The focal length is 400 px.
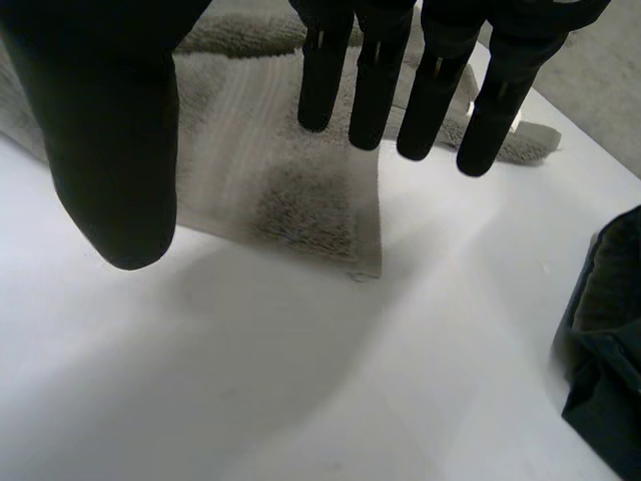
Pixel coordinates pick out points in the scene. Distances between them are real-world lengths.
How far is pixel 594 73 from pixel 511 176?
31.1 cm

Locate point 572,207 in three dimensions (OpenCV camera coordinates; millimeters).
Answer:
(226, -26, 346)

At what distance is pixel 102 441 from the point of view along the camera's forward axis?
11.4 cm

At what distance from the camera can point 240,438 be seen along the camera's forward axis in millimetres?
129

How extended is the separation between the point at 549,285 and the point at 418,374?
14.1 centimetres

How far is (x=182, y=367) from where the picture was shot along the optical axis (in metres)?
0.14

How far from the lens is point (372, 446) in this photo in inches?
5.73

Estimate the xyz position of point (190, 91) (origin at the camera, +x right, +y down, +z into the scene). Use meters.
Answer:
(-0.068, -0.078, 0.211)

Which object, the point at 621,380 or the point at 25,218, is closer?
the point at 25,218

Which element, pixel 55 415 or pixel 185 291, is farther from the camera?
pixel 185 291

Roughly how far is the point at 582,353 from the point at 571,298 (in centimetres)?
5.5

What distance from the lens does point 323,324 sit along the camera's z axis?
0.17 meters

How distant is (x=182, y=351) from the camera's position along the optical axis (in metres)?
0.14

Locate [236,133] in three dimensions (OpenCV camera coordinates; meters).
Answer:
(-0.042, -0.055, 0.209)

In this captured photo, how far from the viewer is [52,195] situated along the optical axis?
15.2 centimetres

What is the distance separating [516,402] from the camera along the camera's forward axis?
18.6 centimetres

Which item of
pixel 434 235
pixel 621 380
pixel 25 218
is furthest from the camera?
pixel 434 235

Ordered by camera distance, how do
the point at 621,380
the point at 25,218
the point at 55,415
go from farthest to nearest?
1. the point at 621,380
2. the point at 25,218
3. the point at 55,415

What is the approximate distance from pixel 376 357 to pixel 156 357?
8.9cm

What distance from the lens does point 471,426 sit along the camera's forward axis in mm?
168

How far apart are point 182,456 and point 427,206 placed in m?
0.19

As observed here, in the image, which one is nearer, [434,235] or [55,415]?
[55,415]

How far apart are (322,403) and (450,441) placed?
58 millimetres
